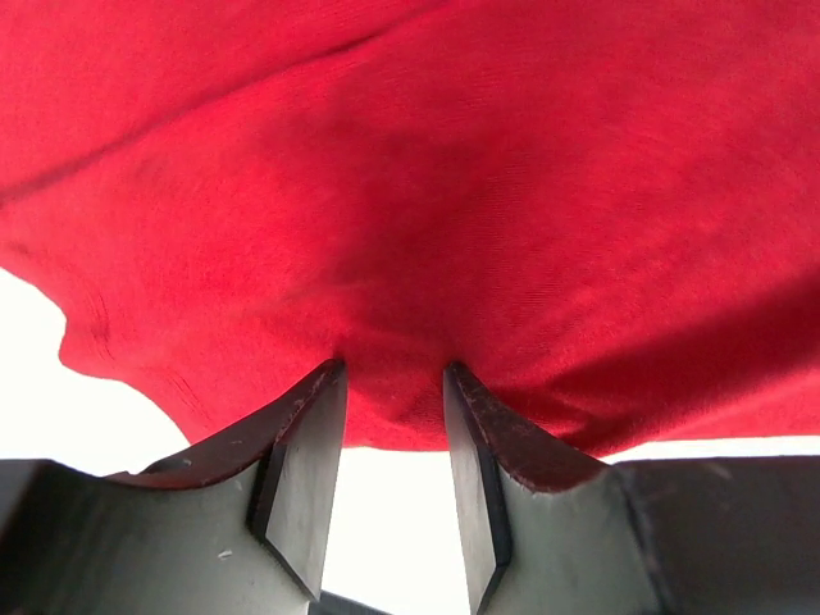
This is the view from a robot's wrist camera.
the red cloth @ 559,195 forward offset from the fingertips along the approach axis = 0.6 inches
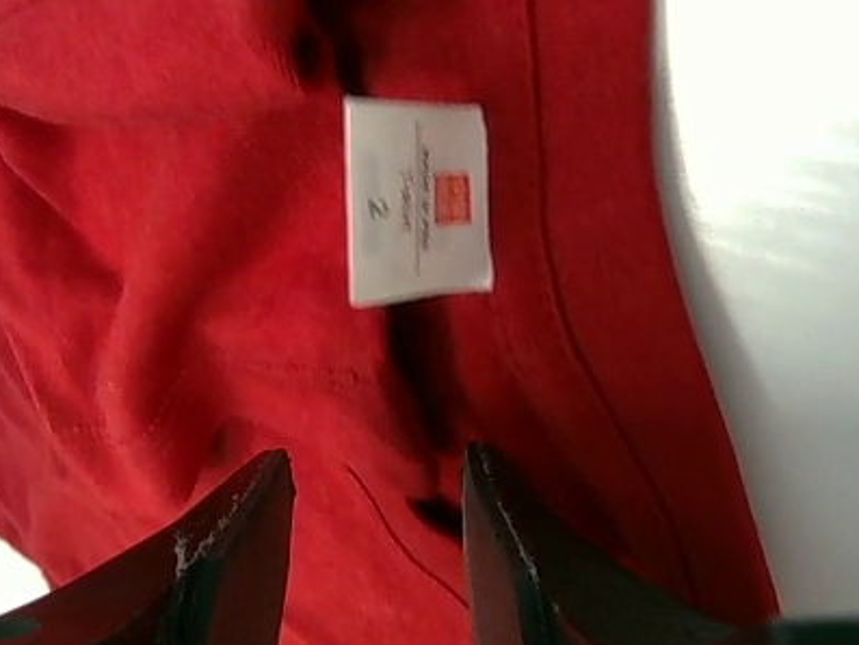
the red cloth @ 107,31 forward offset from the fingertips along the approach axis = 2.1 inches
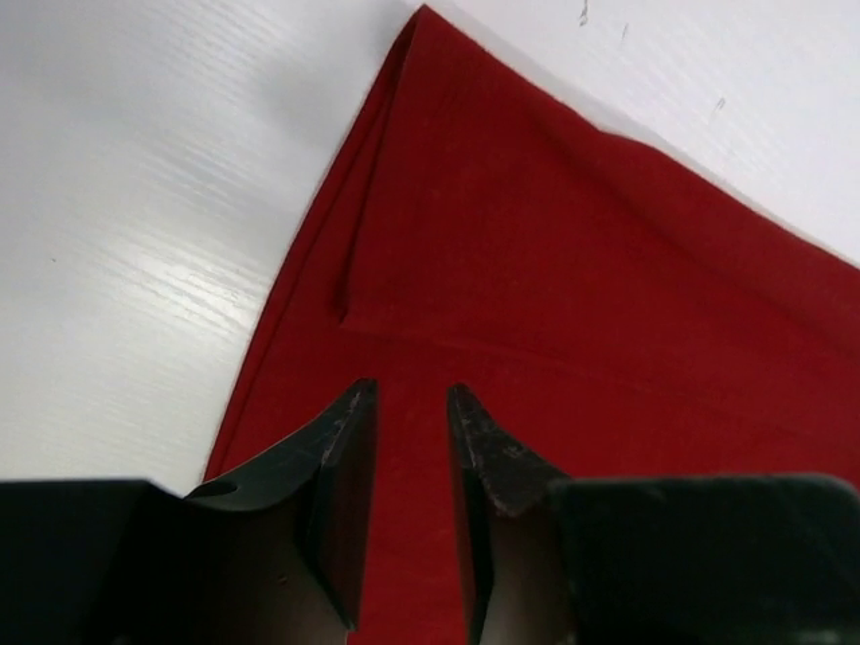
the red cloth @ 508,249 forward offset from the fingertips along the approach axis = 3.5 inches
